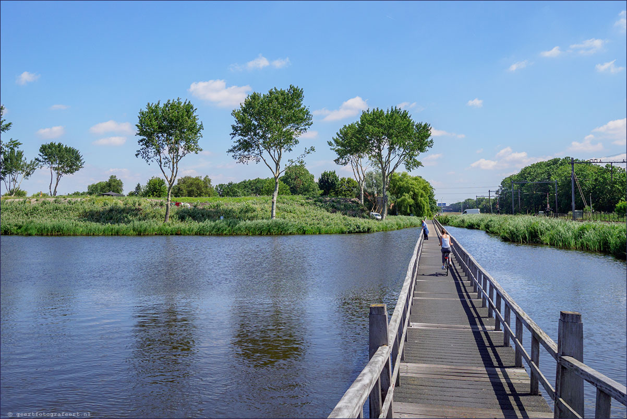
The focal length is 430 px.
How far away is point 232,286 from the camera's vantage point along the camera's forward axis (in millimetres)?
19031

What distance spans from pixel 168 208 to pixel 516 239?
39564 millimetres

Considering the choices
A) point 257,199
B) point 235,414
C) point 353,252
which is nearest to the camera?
point 235,414

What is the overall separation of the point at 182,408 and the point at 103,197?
63322 millimetres

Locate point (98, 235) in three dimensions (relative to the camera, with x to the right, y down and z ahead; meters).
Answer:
(-23.17, 2.84, 46.25)

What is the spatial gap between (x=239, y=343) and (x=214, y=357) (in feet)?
3.37

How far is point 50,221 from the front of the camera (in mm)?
50000

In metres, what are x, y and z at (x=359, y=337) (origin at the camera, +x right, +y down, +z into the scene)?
(1.28, 3.54, 11.87)

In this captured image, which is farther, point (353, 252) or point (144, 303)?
point (353, 252)

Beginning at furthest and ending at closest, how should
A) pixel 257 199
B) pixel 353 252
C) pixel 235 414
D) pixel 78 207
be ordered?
pixel 257 199 > pixel 78 207 > pixel 353 252 > pixel 235 414

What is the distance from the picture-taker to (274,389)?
29.0ft

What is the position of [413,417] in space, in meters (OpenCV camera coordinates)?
(1.31, 2.70, 5.59)

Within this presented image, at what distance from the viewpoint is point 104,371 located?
970 centimetres

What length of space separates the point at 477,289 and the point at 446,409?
8.88 metres

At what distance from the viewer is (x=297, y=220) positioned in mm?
56156

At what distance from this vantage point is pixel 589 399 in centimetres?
844

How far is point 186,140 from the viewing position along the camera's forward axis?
52.1 metres

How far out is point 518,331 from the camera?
7.27 m

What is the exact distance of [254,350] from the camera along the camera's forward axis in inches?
432

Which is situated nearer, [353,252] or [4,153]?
[353,252]

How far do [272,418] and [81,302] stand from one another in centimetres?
1150

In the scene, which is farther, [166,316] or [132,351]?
[166,316]

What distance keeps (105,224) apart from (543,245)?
150ft
